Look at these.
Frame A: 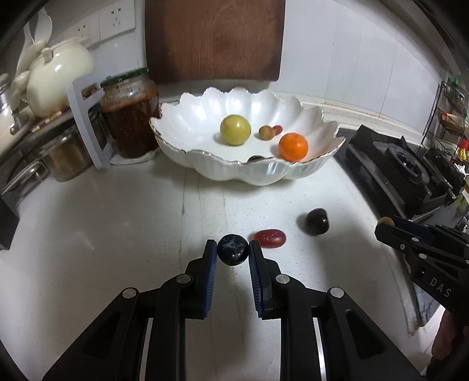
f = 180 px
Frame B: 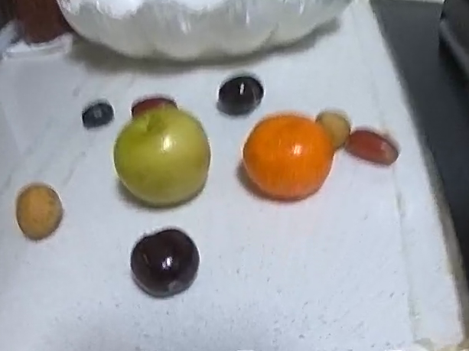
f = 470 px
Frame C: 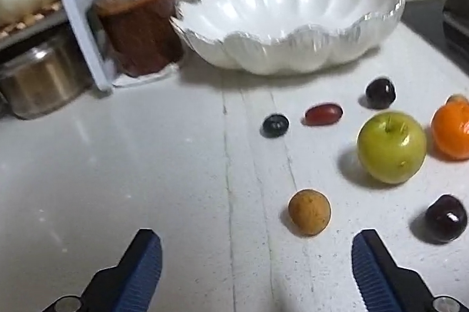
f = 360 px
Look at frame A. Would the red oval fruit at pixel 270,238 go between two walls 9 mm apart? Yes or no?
No.
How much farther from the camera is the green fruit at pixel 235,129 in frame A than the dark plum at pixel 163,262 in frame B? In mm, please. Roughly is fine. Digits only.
67
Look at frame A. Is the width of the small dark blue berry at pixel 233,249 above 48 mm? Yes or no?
No.
